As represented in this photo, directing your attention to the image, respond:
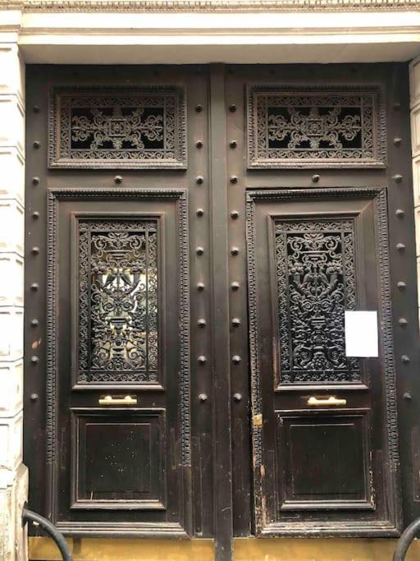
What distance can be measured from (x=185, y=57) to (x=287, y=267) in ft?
5.02

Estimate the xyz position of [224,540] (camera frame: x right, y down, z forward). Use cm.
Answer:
(9, 162, 278)

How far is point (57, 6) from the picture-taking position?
272 cm

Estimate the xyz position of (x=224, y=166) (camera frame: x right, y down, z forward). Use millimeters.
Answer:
(95, -756, 2951)

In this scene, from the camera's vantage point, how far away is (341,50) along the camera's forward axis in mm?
2863

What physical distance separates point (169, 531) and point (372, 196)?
253cm

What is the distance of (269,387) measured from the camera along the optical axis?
9.47 ft

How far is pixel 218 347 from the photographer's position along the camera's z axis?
2.87 m

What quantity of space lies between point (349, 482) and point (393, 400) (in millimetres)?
595

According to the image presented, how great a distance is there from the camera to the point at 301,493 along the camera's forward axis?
112 inches

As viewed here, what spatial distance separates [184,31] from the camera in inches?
108

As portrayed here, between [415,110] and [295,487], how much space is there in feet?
8.46

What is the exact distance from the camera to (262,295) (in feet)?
9.61

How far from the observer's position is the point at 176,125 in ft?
9.83

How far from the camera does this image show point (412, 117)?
2975mm

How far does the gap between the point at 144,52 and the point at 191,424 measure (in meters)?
2.41

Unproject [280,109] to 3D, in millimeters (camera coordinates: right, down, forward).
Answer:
(487, -1170, 3053)

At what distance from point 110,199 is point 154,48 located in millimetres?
988
